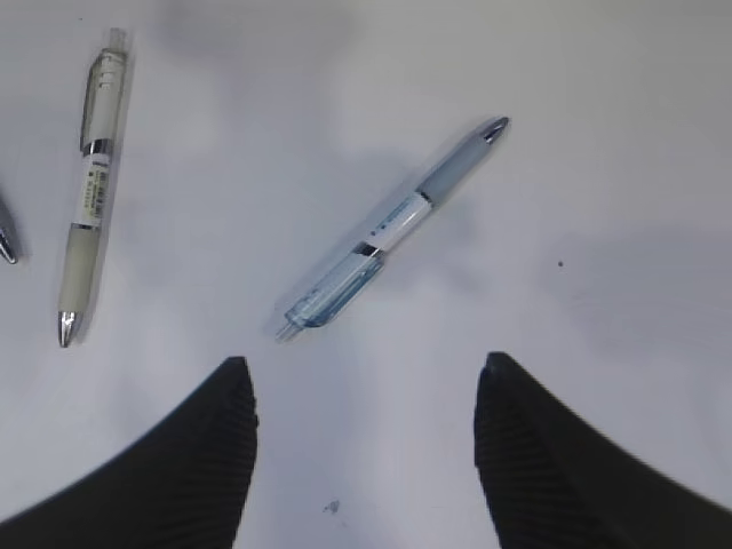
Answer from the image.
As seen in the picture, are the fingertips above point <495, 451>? yes
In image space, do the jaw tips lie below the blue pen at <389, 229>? yes
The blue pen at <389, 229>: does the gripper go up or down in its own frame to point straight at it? down
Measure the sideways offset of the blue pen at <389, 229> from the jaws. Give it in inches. 0.6 inches right
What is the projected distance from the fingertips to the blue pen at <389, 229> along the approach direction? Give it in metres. 0.134 metres
